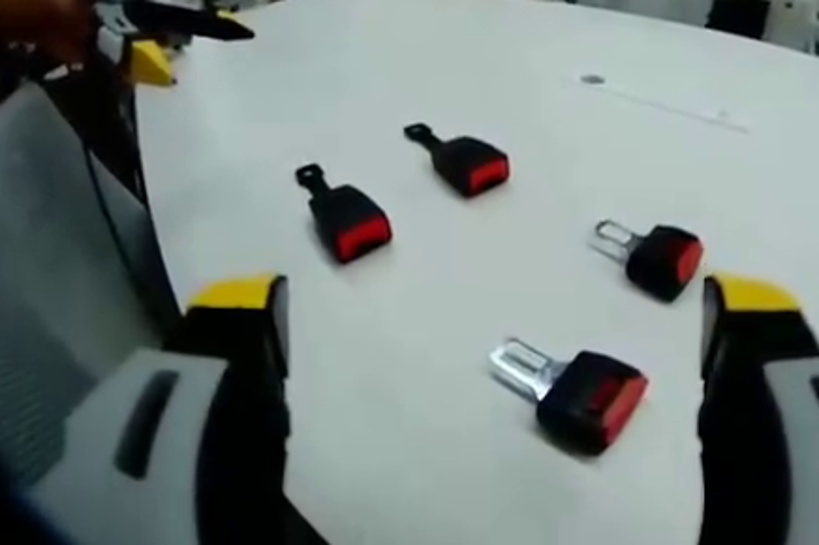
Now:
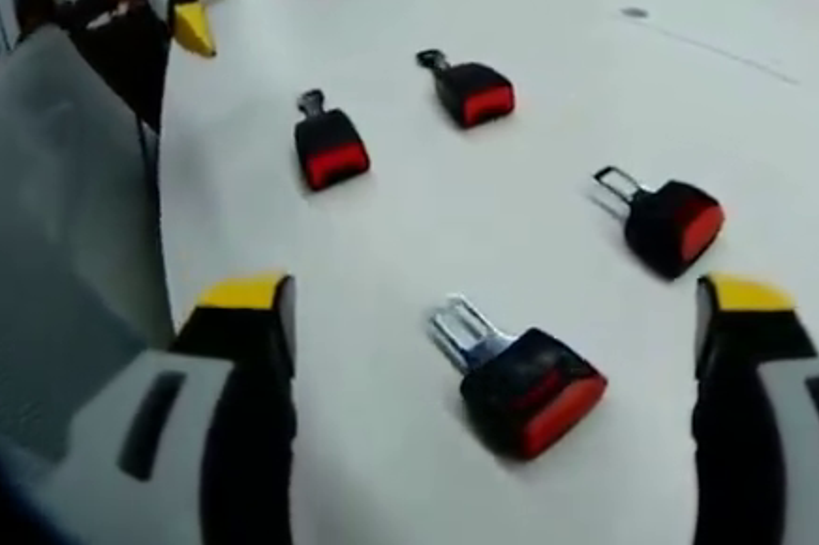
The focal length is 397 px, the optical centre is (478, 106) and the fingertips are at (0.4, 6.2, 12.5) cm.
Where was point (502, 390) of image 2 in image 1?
[572, 400]
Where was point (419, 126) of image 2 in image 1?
[425, 196]
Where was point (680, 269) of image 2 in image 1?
[676, 293]
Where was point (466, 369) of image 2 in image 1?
[529, 394]
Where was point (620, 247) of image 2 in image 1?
[624, 283]
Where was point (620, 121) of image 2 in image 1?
[600, 180]
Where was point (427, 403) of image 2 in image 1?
[499, 426]
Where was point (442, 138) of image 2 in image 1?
[449, 206]
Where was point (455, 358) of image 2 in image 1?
[517, 387]
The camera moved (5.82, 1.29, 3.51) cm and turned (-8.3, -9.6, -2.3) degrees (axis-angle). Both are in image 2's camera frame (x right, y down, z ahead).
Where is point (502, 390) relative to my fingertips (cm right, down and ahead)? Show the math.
Match in image 1: (572, 400)
Lens distortion: too large to triangulate
Depth by eye ≈ 12.4 cm
Right of the camera ≈ 0.9 cm
Down from the camera ≈ 10.9 cm
From the fingertips = (right, down, depth) - fingertips = (0.9, 10.9, 12.4) - (0.4, 6.2, 12.5) = (0.5, 4.7, -0.1) cm
Between the fingers? no
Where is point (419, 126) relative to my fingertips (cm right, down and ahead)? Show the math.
Match in image 1: (425, 196)
Lens distortion: small
Without the rotation = (425, 196) rotated by (8.3, 9.6, 2.3) degrees = (490, 136)
Disparity in x = 490 - 419 = 71 px
Pixels from centre = 490 - 478 = 12 px
Depth = (focal length * move right - pixels from centre * move ahead) / disparity = (397 * 5.82 - 12 * 3.51) / 71 = (2310.54 - 42.12) / 71 = 2268.42 / 71 = 31.9 cm
Right of the camera = (x - centre x) * depth / focal length = (419 - 478) * 31.9 / 397 = -4.7 cm
Down from the camera = (y - centre y) * depth / focal length = (126 - 106) * 31.9 / 397 = 1.6 cm
From the fingertips = (right, down, depth) - fingertips = (-4.7, 1.6, 31.9) - (0.4, 6.2, 12.5) = (-5.1, -4.6, 19.4) cm
Between the fingers? no
